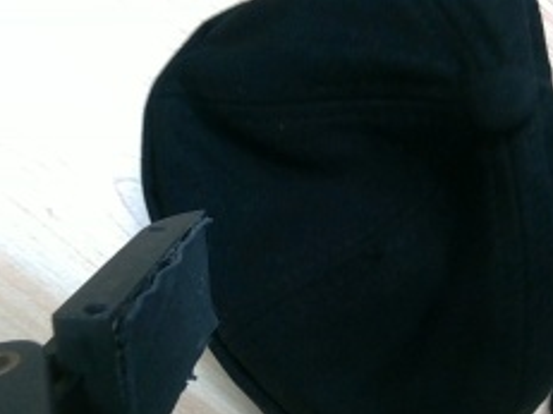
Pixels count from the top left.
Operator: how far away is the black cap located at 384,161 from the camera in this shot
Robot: Somewhere near 151 millimeters.
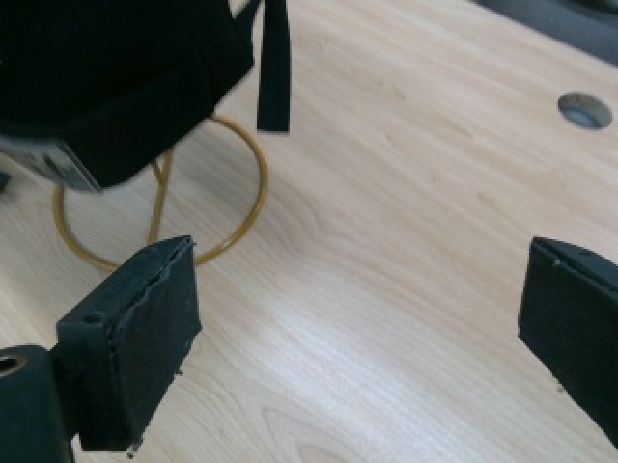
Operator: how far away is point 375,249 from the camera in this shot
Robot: Somewhere near 298 millimeters.
